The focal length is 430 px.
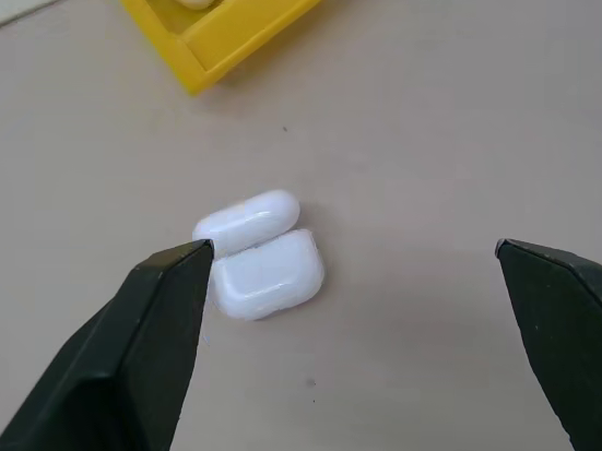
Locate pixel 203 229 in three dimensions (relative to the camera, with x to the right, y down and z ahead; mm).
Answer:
(-44, 2, 194)

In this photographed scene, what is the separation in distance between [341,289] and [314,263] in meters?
0.018

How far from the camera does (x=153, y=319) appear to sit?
6.7 centimetres

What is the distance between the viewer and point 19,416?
0.056 meters

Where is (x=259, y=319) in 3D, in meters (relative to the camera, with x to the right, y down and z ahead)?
(-0.019, 0.043, 0.197)

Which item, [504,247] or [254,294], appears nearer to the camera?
[504,247]

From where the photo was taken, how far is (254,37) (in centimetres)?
19.9

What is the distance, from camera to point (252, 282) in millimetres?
188

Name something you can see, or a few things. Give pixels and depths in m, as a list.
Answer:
- white case [257,254]: 0.191 m

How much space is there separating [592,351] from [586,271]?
0.045 feet

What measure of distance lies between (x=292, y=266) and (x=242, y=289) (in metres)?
0.024

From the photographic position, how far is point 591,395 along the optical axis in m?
0.067

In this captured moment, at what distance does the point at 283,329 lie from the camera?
0.192 meters

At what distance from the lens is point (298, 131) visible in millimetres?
226

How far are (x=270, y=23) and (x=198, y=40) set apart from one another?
0.112 feet

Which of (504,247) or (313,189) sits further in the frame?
(313,189)

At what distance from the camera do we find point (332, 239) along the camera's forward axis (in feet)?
0.668
